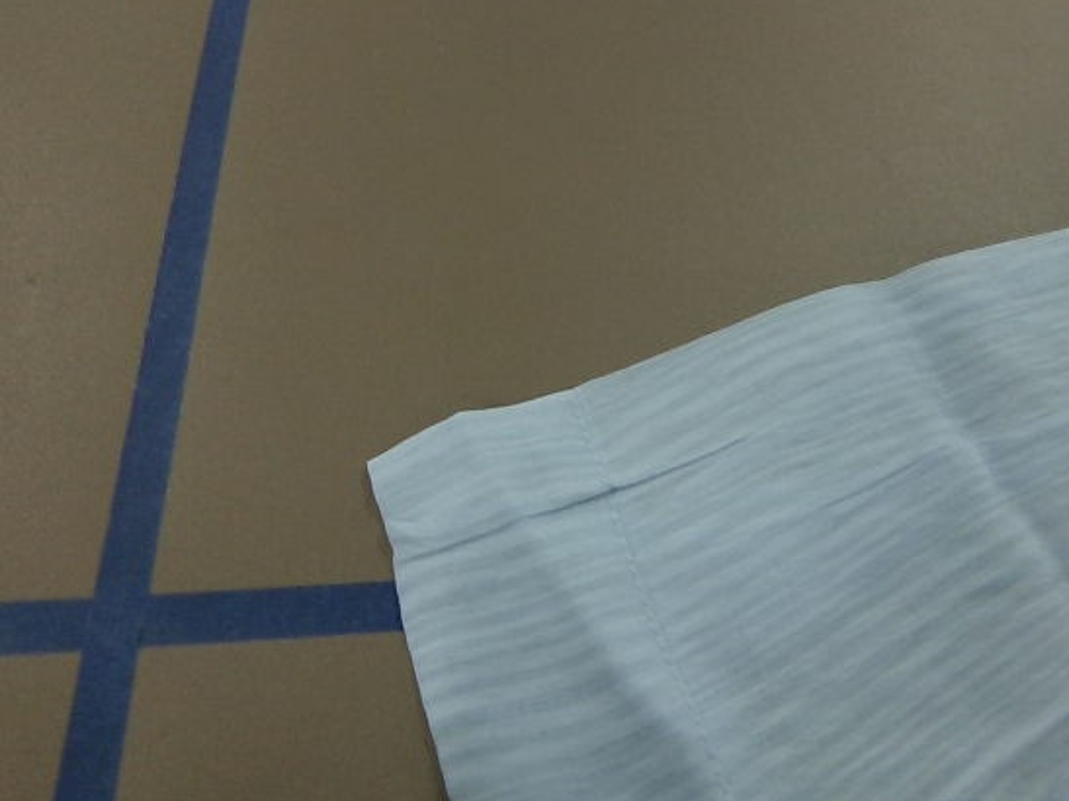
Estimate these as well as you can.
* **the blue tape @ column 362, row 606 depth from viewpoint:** 18 cm.
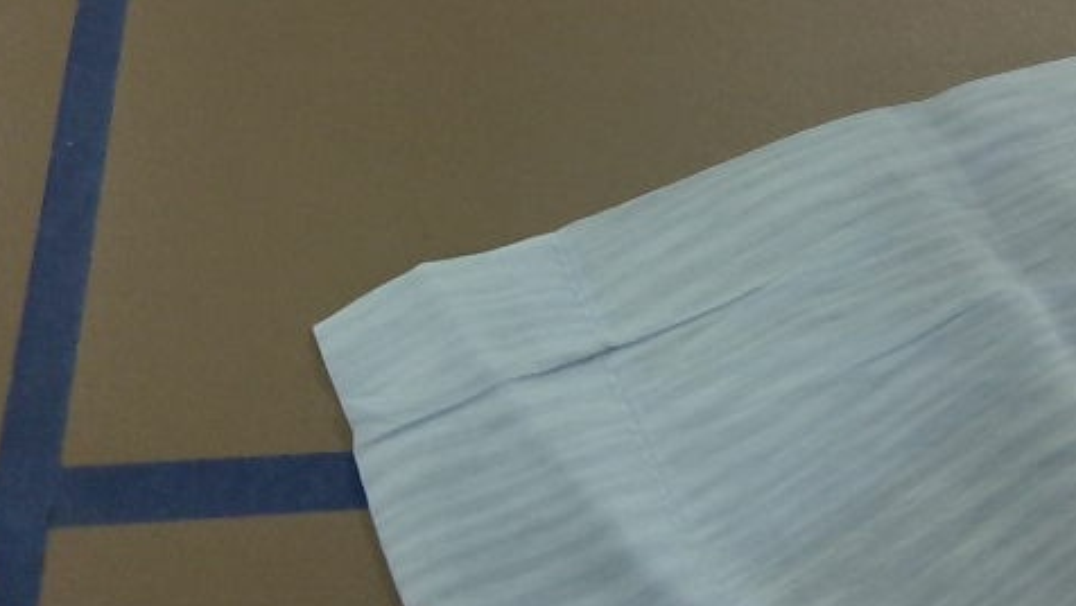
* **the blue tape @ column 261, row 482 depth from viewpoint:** 17 cm.
